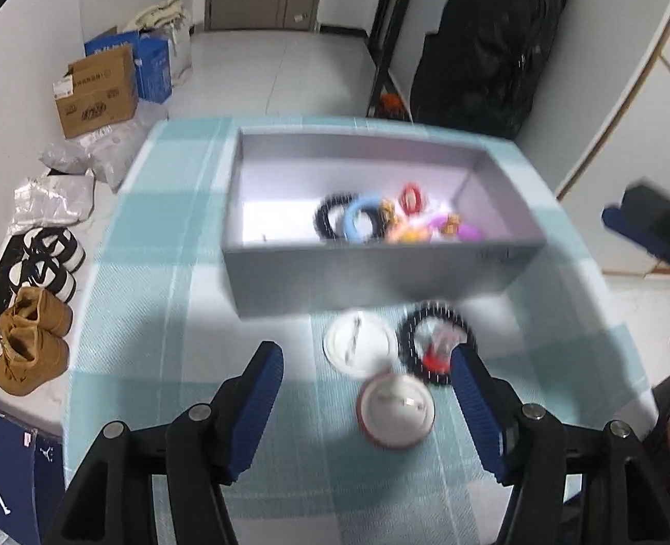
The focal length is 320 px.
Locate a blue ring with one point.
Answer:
(363, 218)

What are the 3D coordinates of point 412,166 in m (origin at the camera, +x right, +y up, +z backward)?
(0.056, 0.078, -0.220)

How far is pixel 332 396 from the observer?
156 millimetres

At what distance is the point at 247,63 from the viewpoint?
1363 mm

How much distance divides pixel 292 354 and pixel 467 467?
115 millimetres

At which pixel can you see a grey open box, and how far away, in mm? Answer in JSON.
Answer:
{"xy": [365, 275], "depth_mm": 155}

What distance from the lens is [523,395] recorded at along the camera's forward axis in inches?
6.44

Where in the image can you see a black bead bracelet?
(329, 216)

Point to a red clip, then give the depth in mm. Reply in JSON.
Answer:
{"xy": [437, 358], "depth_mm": 167}

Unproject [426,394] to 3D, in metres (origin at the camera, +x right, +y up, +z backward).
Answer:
(0.048, -0.066, -0.158)

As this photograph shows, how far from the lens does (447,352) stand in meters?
0.165

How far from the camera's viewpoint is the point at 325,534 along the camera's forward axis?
4.42 inches

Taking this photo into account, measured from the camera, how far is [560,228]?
10.53 inches

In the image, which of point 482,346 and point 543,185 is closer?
point 482,346

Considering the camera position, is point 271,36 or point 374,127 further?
point 271,36

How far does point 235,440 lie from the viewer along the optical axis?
0.220ft

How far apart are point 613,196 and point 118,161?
1210 millimetres

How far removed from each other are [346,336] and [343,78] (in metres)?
1.553

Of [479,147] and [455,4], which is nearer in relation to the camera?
[479,147]

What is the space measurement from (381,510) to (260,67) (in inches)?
68.05

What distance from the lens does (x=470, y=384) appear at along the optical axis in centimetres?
8.5
